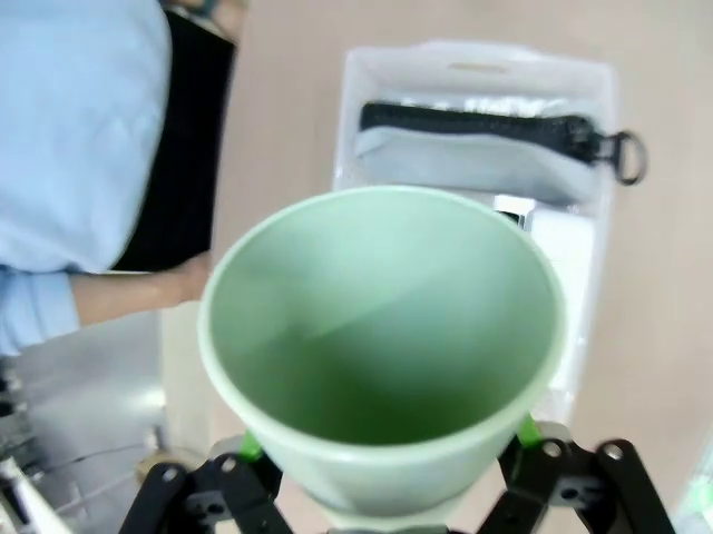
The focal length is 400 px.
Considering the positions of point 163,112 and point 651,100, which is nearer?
point 651,100

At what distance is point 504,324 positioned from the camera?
110 mm

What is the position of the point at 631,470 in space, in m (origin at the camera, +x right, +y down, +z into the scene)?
(0.069, 0.050, 0.077)

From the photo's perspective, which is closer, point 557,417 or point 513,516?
point 513,516

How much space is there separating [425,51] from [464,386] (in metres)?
0.265

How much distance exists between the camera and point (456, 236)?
115 millimetres

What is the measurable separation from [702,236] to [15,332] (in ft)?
2.442

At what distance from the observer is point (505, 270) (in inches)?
4.16

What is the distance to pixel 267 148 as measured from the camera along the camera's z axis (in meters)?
0.430

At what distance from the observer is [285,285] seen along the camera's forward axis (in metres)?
0.116

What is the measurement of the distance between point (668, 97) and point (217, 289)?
1.340 feet

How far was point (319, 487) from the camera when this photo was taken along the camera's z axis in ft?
0.266

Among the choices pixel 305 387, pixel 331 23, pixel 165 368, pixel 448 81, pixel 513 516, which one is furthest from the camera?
pixel 165 368

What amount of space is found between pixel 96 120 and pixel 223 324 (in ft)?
1.276

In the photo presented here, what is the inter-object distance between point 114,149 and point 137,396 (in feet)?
6.249

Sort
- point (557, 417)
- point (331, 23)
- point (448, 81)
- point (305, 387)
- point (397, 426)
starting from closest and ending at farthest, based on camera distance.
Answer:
point (305, 387) → point (397, 426) → point (557, 417) → point (448, 81) → point (331, 23)

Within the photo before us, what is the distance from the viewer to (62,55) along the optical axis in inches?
11.31

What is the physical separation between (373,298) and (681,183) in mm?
336

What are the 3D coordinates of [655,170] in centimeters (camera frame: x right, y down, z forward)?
(26.9, -9.3, 28.7)

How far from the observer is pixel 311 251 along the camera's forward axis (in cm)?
11.8

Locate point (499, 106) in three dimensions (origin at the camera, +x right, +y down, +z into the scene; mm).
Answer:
(120, -142, 308)

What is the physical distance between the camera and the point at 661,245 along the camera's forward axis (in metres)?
0.292
